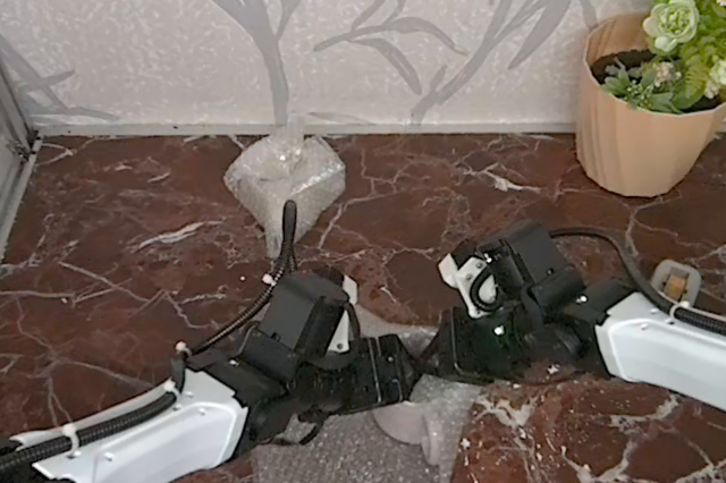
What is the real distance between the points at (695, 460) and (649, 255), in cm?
28.0
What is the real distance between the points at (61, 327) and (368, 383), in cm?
45.0
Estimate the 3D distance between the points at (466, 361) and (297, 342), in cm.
18.9
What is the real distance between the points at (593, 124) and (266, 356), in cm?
57.8
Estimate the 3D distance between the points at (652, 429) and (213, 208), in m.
0.624
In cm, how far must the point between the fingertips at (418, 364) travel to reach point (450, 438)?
8.8
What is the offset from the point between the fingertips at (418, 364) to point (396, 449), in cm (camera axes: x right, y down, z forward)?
-2.3, 9.7, 1.8
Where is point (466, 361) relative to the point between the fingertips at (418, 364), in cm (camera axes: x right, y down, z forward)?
4.3, -2.1, -9.4
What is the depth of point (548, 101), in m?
1.244
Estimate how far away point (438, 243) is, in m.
1.101
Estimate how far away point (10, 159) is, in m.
1.256
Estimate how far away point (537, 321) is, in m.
0.715
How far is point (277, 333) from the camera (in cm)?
69.9
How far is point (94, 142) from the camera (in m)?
1.234
